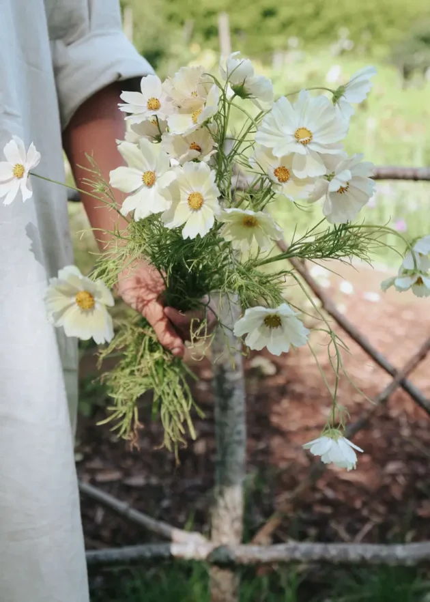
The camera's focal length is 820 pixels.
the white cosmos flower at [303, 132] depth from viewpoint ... 29.5 inches
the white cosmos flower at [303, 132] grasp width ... 2.9 inches
